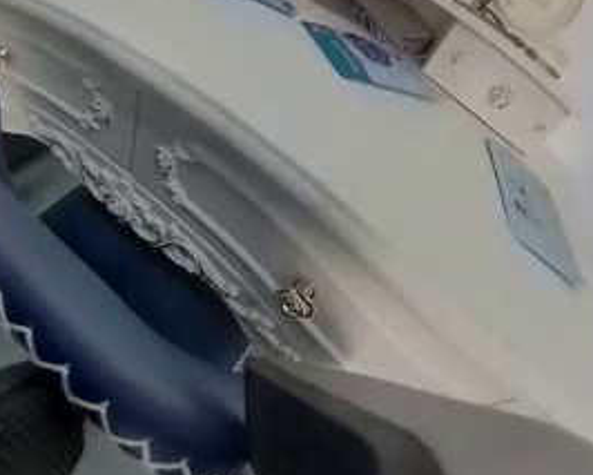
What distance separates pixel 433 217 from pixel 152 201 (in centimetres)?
25.2

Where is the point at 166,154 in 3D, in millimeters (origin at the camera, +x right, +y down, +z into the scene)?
(-108, -71, 267)

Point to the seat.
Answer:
[45,255]

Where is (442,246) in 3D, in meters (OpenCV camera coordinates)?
(0.098, 0.007, 0.236)

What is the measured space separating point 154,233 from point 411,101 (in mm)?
300

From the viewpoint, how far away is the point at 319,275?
0.848 ft

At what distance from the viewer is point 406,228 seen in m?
0.227

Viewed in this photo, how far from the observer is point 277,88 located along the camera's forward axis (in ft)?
0.807

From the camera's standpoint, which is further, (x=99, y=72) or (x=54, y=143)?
(x=54, y=143)

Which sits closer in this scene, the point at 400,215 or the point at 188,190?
the point at 400,215

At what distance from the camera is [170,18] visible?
0.793 ft

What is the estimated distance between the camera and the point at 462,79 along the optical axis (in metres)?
0.382

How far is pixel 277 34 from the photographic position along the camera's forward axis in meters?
0.299

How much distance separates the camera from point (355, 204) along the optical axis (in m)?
0.216

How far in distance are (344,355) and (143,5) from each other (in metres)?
0.358

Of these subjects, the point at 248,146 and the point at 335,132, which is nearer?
the point at 248,146

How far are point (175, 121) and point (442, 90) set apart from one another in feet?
1.046

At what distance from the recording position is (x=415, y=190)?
0.833 feet
